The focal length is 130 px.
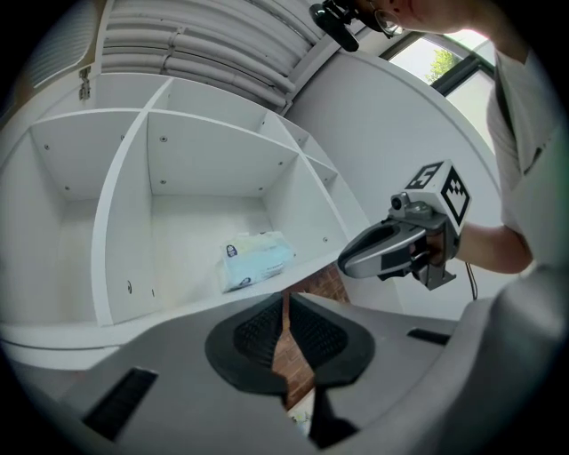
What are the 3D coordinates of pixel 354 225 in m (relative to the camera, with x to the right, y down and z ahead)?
(0.313, -0.008, 0.564)

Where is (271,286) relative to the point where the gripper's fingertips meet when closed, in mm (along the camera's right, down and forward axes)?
(-23, 15, 35)

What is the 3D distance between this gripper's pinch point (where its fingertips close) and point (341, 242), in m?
0.253

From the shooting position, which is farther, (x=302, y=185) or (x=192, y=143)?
(x=302, y=185)

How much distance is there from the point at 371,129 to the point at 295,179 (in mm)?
797

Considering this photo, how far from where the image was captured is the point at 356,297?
0.581m

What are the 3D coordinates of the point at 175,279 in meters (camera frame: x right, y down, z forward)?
(-0.260, 0.126, 0.257)

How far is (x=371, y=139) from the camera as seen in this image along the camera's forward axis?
70.7 cm

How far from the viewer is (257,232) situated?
1.531 feet

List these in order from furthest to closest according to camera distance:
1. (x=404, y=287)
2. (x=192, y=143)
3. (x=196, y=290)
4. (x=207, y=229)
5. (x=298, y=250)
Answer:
(x=404, y=287) → (x=298, y=250) → (x=207, y=229) → (x=196, y=290) → (x=192, y=143)

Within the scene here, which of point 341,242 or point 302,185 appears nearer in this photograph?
point 341,242

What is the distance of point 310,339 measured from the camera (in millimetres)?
74

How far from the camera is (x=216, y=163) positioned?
308mm

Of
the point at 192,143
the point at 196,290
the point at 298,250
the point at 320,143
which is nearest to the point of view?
the point at 192,143

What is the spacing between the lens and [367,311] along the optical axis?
0.196 ft

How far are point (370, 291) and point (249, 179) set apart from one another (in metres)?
0.698

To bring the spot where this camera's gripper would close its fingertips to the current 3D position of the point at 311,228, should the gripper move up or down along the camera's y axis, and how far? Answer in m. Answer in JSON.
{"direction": "up", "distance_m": 0.048}

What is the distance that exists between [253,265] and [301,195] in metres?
0.276

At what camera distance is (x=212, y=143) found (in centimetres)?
25.2

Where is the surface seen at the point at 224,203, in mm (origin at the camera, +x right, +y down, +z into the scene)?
(-205, -79, 433)

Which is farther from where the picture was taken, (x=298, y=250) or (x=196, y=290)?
(x=298, y=250)

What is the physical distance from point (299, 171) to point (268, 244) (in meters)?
0.274

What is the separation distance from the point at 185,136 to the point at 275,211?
35.9cm

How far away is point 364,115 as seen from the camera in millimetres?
702

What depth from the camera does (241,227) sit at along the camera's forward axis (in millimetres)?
436

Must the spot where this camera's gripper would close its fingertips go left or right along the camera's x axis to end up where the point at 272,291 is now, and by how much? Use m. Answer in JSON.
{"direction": "left", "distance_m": 0.022}

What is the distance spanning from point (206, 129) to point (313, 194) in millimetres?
308
